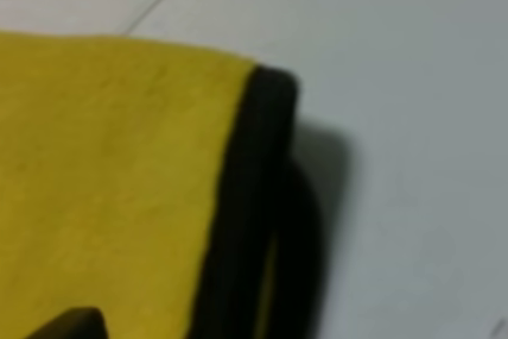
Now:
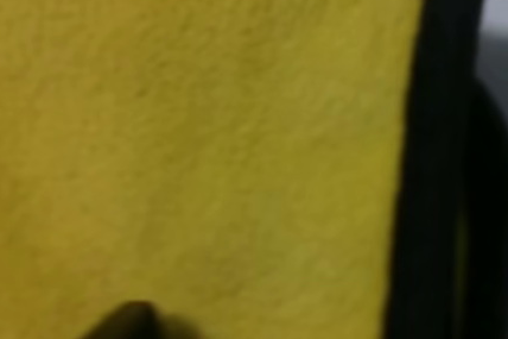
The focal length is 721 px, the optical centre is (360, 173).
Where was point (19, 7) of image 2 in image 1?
out of view
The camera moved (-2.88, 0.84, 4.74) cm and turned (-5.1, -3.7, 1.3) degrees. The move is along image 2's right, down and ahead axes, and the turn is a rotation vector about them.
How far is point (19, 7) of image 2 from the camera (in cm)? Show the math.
Same point in image 1: out of view, so can't triangulate
Depth by eye: about 12.5 cm
